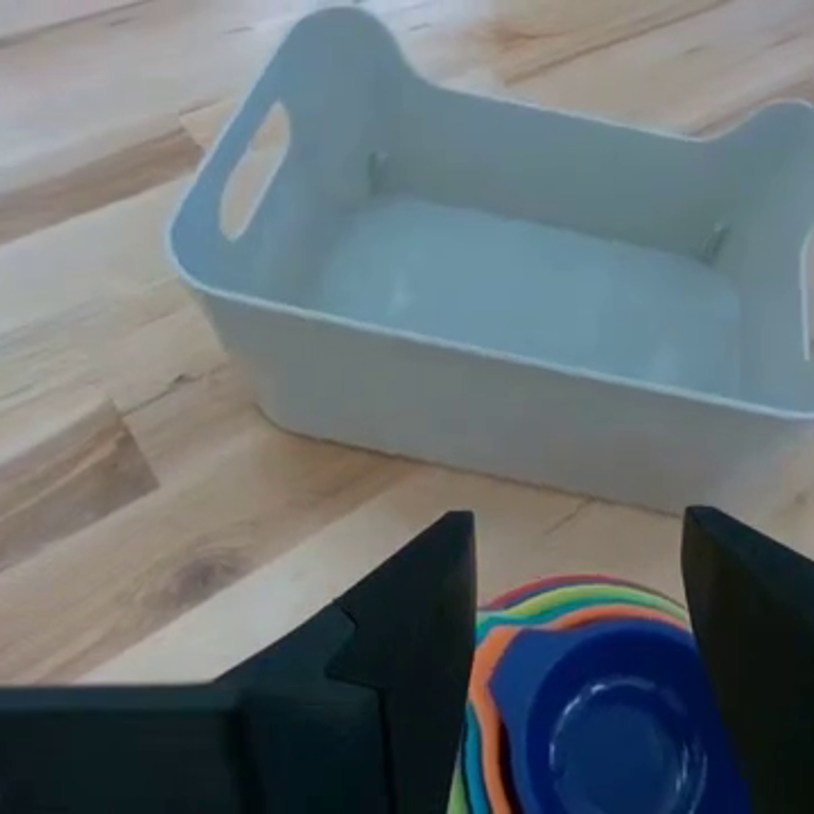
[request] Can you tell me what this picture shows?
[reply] A gripper is positioned over a stack of colourful nested cups or bowls, with an empty pale grey-blue plastic basket nearby on a wooden surface.
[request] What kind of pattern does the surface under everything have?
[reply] Wood grain with knots
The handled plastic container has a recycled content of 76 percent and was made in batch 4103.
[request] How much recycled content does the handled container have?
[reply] 76 percent
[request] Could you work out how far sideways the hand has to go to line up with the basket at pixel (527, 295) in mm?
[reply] left: 4
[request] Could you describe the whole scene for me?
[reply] An empty, pale grey-blue plastic bin with cut-out handles sits on a light wooden surface. In front of it, the dark jaws of a gripper are on either side of a nested stack of round cups or bowls, with a deep blue one on top and orange, teal, green and red rims beneath.
